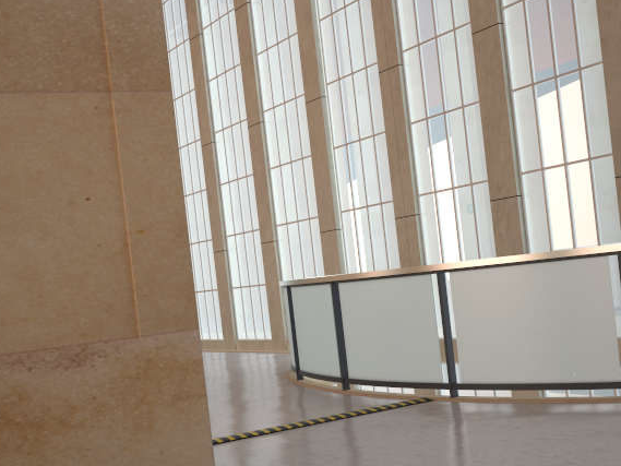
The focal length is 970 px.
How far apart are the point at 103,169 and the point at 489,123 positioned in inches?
536

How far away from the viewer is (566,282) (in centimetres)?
1141

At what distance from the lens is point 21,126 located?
7.68 meters

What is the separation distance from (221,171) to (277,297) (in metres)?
5.14

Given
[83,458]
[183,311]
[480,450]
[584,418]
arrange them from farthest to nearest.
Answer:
[584,418] → [480,450] → [183,311] → [83,458]

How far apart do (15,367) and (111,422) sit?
3.02ft

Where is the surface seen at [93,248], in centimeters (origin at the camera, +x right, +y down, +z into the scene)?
(-179, 13, 789)

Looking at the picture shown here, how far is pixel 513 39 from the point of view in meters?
19.9

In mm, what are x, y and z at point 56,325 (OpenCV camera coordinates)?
(-2049, 745, 7665)

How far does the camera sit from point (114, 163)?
26.5ft

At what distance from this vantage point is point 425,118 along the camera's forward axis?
22310 mm

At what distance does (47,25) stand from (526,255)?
20.8 feet

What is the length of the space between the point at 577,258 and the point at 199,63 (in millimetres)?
22084

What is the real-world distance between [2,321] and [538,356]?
6.70m

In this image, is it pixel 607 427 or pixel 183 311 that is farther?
pixel 607 427

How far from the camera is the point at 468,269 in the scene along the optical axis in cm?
1224

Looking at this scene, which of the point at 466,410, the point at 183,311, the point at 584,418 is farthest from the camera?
the point at 466,410

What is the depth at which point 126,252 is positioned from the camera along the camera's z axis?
804cm

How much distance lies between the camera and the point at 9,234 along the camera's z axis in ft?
24.7

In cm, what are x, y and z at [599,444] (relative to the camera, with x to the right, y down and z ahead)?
(260, 190, 871)

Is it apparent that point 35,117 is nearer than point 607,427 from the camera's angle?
Yes

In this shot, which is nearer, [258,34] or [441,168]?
[441,168]

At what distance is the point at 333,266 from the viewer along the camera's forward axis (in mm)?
25711
